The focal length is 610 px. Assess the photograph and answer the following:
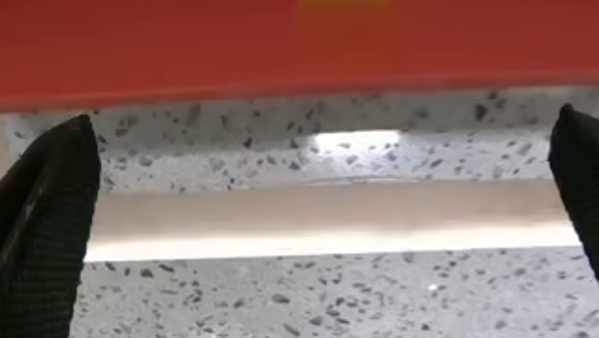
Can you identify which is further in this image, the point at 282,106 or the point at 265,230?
the point at 282,106

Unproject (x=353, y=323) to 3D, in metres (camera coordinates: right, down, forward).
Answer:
(0.016, 0.047, 0.184)

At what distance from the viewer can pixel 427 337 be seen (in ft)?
0.617

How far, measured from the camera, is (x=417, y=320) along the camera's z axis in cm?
18.4

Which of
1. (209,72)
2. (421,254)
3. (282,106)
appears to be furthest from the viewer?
(421,254)

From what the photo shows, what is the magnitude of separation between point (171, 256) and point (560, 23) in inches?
3.32

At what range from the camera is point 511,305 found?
0.598 ft

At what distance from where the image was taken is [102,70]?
0.076 m

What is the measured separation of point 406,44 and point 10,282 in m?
0.061

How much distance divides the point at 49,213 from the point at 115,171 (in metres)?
0.062

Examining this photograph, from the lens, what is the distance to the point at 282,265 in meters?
0.171

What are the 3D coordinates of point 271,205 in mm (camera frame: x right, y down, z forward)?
(-6, 8, 127)

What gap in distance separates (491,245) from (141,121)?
3.34 inches

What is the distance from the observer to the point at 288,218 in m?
0.125

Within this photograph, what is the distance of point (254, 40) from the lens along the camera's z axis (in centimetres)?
8.3

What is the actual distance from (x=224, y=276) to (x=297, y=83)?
0.364ft

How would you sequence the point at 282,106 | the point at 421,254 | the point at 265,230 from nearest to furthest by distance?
the point at 265,230 → the point at 282,106 → the point at 421,254

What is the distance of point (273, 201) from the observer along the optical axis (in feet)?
0.421

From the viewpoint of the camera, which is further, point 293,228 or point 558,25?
point 293,228

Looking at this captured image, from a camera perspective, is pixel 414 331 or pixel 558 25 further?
pixel 414 331

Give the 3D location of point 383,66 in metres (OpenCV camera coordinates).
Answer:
(0.010, -0.013, 0.074)

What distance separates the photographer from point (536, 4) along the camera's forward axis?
92 millimetres
